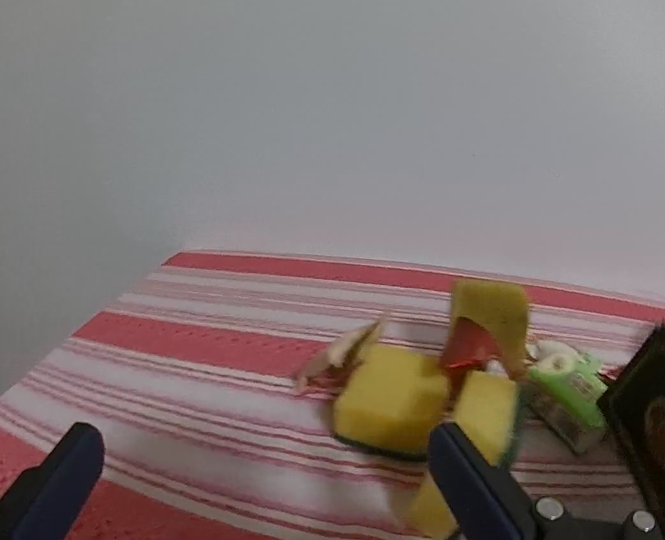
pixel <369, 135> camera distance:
0.418 m.
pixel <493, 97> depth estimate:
0.378 m.
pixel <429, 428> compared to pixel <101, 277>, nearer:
Pixel <429, 428>.
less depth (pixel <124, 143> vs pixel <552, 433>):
Pixel <552, 433>.
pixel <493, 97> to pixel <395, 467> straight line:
0.377 m.
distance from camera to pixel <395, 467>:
0.190 m.
